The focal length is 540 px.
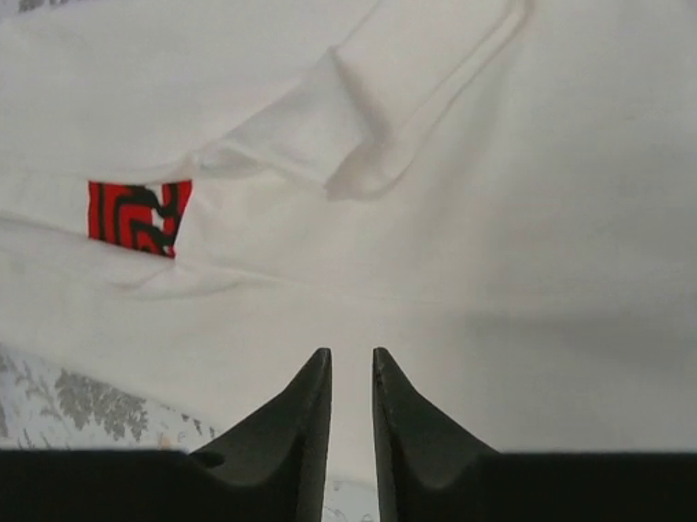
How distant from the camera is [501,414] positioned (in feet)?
0.706

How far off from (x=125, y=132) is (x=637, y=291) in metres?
0.296

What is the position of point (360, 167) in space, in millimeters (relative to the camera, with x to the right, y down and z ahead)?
(5, -41, 244)

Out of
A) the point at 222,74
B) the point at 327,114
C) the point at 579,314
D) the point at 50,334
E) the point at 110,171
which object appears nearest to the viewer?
the point at 579,314

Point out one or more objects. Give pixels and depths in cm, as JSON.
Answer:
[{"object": "shirt", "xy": [534, 160], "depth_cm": 20.2}]

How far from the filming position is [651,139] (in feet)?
0.591

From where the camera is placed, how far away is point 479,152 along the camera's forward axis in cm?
21.4

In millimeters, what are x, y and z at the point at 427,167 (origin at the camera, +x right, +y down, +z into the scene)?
(33, -38, 225)

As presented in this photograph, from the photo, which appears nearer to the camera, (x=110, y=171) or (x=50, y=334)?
(x=110, y=171)

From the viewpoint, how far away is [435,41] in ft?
0.726

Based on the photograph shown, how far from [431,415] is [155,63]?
0.970 feet

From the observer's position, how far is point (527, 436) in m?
0.210

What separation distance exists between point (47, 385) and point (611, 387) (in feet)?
1.399

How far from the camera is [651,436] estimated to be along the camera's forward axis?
0.185 m

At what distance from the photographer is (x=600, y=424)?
194mm

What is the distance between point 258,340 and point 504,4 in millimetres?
192

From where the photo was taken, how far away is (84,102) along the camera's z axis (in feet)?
1.185

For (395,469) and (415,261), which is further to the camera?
(415,261)
